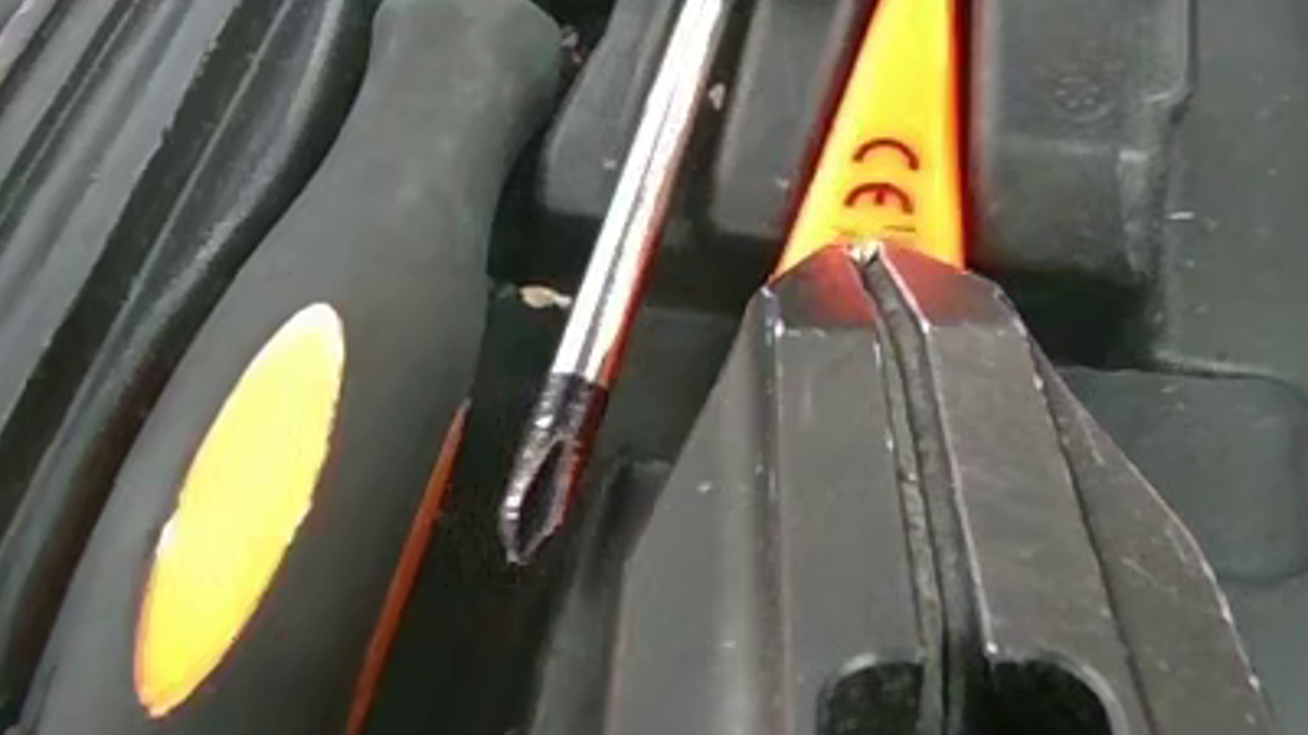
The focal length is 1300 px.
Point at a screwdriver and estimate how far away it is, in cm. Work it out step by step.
Pixel: (246, 573)
Edges: (167, 383), (443, 487)
Span in pixels = sqrt((443 - 167)^2 + (487 - 383)^2) = 295 px
Actual span: about 2.2 cm
Distance = focal length * actual span / span in pixels = 1300 * 2.2 / 295 = 9.7 cm
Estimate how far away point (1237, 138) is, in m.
0.13
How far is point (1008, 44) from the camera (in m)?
0.11
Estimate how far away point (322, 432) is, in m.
0.09
